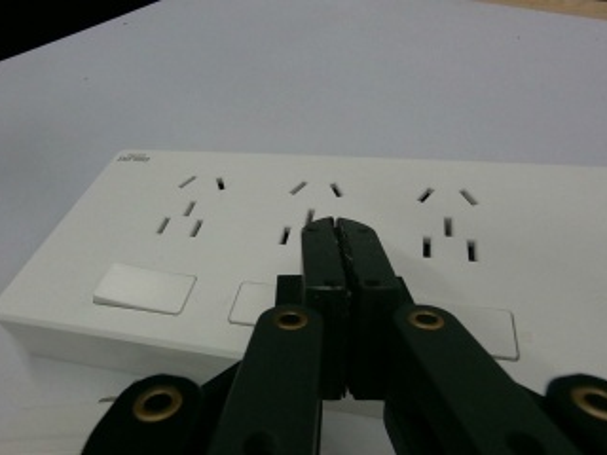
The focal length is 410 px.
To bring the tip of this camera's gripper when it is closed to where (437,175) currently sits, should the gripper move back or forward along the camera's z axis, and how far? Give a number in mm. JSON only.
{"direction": "forward", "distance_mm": 31}

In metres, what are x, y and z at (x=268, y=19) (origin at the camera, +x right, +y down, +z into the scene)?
(-0.029, -0.170, 0.335)

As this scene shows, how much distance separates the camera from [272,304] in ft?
0.369

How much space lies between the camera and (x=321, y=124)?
0.719 ft

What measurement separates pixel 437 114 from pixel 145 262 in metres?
0.162

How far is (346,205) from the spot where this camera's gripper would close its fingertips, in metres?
0.030

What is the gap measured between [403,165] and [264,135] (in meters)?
0.092

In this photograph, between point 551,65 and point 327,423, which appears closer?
point 327,423

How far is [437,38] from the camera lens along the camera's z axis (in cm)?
27.7

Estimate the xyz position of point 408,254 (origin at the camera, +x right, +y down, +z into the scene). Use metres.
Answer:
(0.031, 0.008, 0.121)

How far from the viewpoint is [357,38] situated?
0.949 feet

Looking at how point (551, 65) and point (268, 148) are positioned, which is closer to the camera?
point (268, 148)

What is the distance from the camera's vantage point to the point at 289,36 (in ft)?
1.003

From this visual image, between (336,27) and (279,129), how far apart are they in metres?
0.137

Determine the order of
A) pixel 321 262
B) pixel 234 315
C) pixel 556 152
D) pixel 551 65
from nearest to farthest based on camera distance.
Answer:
1. pixel 321 262
2. pixel 234 315
3. pixel 556 152
4. pixel 551 65

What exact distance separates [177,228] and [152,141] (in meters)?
0.106

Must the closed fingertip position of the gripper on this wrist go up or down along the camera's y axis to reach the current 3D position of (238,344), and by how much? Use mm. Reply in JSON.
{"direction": "down", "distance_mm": 22}

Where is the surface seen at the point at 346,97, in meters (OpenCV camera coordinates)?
(0.024, -0.074, 0.235)

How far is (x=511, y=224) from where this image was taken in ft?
0.410

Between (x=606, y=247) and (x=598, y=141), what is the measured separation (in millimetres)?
97

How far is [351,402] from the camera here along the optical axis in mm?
93

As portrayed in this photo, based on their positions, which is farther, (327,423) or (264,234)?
(264,234)

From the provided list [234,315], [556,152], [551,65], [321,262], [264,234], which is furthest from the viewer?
[551,65]

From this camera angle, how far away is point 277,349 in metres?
0.063

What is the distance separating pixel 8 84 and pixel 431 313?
1.160ft

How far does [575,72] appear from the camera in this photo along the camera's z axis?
0.748 ft

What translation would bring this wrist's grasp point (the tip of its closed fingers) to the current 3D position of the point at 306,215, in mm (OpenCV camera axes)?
(-7, -11, 25)
